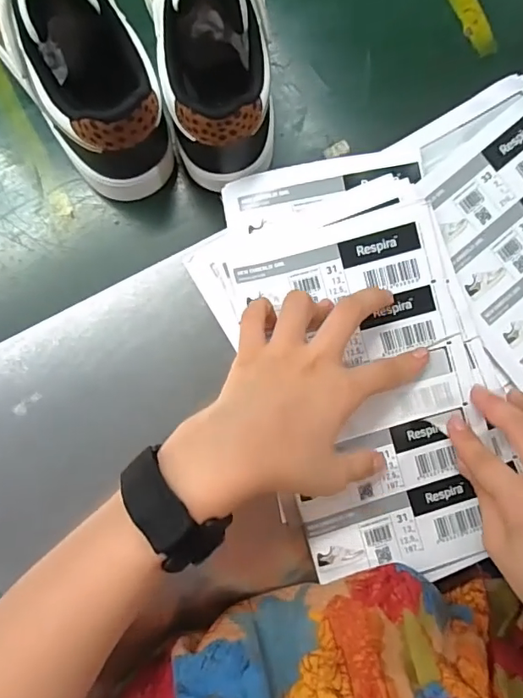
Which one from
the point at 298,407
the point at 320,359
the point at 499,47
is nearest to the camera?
the point at 298,407

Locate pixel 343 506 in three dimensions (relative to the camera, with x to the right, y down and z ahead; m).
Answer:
(0.054, 0.104, 0.326)

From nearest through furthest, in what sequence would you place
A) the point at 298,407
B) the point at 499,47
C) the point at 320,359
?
the point at 298,407, the point at 320,359, the point at 499,47

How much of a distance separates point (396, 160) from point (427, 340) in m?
0.126

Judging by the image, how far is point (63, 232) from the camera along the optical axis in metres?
0.363

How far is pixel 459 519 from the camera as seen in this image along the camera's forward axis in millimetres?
332

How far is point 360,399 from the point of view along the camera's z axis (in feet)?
0.963

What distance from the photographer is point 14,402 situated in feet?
1.074

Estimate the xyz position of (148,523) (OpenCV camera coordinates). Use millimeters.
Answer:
(-52, 81, 230)

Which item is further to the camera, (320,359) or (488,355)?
(488,355)

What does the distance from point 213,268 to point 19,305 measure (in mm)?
148

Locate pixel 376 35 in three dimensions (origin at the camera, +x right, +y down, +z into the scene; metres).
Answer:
(0.093, -0.252, 0.409)

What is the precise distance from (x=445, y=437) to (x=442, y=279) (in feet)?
0.353

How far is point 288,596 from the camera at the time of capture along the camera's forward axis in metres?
0.319

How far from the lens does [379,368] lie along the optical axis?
0.306 m

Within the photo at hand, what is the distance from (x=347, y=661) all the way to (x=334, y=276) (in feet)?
0.757

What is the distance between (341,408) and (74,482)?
0.604ft

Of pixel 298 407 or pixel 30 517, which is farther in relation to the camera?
pixel 30 517

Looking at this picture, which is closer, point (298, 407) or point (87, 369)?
point (298, 407)

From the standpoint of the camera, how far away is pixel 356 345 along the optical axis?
1.109 feet

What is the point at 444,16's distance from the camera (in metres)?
0.400

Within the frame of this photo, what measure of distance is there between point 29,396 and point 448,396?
0.280m

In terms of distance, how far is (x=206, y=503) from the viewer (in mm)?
234
